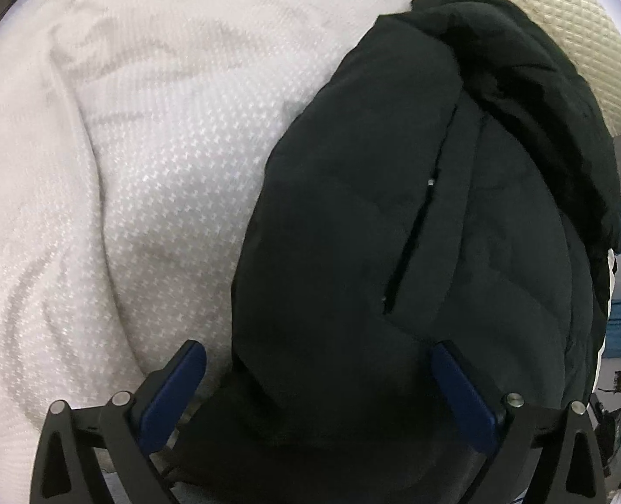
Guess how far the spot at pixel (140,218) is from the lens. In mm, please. 97 millimeters
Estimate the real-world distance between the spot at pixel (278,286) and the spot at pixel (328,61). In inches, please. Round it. 5 inches
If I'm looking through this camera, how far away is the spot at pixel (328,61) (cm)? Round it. 13 centimeters
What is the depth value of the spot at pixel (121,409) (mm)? 55 millimeters
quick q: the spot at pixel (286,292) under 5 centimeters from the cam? no
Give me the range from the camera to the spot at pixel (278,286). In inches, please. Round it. 4 inches
